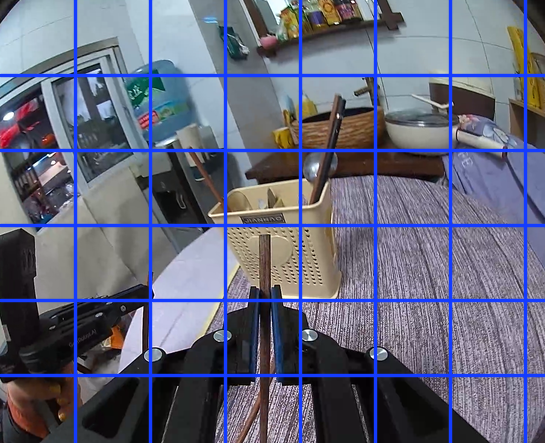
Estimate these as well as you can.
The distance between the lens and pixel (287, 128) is 43.3 inches.
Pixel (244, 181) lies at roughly 43.9 inches from the camera.
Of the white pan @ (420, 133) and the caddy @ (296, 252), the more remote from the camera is the white pan.
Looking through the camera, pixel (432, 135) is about 20.4 inches away.
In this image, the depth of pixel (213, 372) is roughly 2.3 inches.
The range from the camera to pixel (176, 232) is 46.5 inches.
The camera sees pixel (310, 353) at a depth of 2.8 inches.
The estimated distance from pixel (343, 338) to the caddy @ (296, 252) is 4.8 inches.
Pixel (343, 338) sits 9.3 inches from the camera.
